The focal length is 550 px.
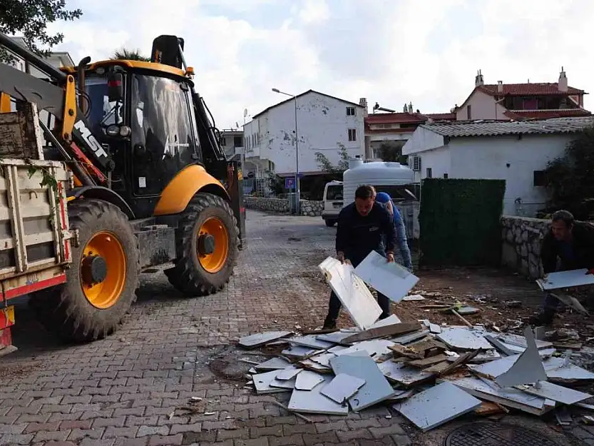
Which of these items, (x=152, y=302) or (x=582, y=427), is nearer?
(x=582, y=427)

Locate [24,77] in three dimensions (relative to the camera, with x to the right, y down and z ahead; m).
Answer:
(-2.66, -1.42, 5.42)

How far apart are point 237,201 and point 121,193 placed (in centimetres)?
246

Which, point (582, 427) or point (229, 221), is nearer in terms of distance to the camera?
point (582, 427)

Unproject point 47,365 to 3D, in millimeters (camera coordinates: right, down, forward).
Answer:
(-2279, 1296, 5066)

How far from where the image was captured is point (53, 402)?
13.8 ft

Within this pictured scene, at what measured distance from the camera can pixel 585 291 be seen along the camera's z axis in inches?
268

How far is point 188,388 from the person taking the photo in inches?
177

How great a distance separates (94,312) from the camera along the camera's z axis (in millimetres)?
5533

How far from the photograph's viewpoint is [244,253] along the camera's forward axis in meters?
13.4

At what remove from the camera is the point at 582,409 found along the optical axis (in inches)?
154

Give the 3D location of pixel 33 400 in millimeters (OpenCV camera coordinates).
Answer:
(-2023, 1365, 4267)

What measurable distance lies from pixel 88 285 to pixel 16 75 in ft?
7.04

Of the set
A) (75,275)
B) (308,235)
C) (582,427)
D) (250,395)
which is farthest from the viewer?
(308,235)

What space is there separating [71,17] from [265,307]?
8.52 meters

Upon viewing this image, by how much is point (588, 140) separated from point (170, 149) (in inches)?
686

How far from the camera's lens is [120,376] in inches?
188

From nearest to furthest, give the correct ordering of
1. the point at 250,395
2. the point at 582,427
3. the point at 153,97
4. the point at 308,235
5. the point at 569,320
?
the point at 582,427 → the point at 250,395 → the point at 569,320 → the point at 153,97 → the point at 308,235

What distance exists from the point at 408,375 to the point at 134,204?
14.4 ft

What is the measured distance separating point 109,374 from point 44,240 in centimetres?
128

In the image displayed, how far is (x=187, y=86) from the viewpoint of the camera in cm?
815

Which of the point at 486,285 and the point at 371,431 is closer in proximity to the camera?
the point at 371,431

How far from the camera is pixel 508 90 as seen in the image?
45.8m
